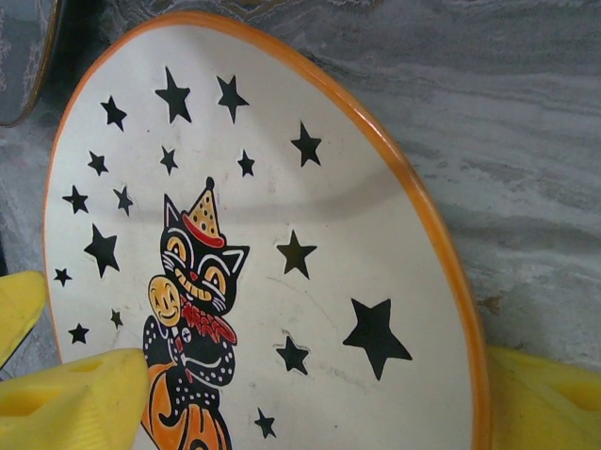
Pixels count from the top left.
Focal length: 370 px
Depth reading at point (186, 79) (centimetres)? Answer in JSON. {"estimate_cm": 12.0}
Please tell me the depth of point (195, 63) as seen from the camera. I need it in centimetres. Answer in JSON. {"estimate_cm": 11.4}
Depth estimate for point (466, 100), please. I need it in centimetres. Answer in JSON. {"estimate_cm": 8.8}
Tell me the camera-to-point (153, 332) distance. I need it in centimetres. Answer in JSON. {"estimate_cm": 17.2}
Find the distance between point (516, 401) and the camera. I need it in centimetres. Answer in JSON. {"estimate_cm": 7.2}
